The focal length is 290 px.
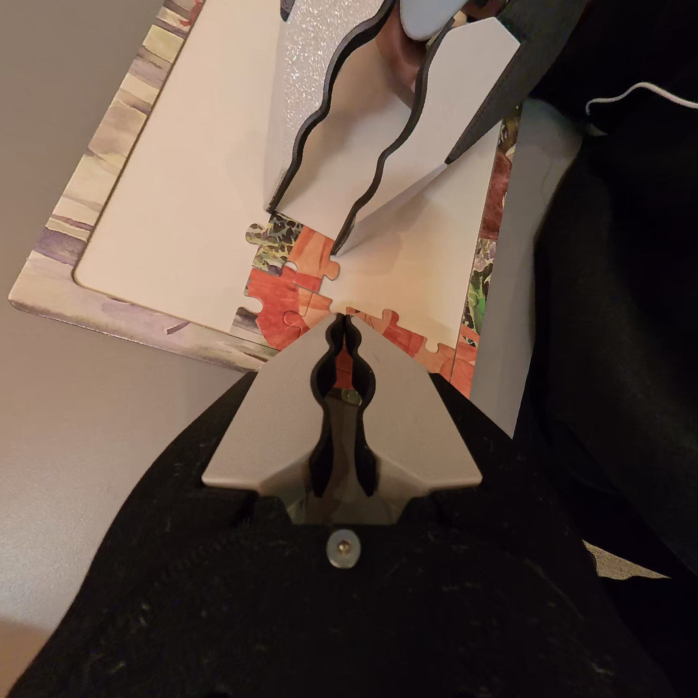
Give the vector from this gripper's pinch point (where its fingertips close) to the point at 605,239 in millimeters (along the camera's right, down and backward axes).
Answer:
(167, -57, -38)

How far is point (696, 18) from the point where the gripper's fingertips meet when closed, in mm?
271

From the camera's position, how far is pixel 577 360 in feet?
0.571

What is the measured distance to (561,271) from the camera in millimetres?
195

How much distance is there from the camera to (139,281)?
124 mm

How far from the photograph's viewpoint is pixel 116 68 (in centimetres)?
12.8

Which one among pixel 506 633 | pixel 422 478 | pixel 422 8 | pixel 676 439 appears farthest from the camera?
pixel 676 439

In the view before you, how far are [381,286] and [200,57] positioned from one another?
141mm

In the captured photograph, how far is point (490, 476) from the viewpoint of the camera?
6.6cm

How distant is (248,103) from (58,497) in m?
0.192

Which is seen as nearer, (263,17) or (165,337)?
(165,337)

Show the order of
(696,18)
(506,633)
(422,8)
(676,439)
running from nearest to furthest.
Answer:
(506,633) → (422,8) → (676,439) → (696,18)

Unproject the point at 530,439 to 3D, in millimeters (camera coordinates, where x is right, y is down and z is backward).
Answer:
(130, 64, -209)

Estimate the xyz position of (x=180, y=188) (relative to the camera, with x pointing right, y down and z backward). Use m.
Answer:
(-0.077, -0.073, -0.133)

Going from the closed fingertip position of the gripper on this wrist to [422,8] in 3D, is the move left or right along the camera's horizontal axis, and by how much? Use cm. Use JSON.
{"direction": "right", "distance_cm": 2.9}

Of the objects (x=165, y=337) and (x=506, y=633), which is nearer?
(x=506, y=633)

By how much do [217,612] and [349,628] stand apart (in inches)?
0.77

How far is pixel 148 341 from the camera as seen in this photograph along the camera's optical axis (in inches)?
4.87

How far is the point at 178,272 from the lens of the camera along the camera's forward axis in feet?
0.427

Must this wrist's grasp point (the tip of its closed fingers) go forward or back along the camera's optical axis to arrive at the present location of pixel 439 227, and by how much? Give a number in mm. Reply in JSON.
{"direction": "forward", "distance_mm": 34}

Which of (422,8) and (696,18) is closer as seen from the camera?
(422,8)

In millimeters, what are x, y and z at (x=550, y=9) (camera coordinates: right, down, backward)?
(67, -114, -98)

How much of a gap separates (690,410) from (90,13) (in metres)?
0.328

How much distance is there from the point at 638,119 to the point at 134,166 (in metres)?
0.314

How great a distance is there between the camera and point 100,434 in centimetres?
11.5

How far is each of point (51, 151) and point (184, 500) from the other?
150mm

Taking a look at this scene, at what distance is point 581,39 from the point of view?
0.649 ft
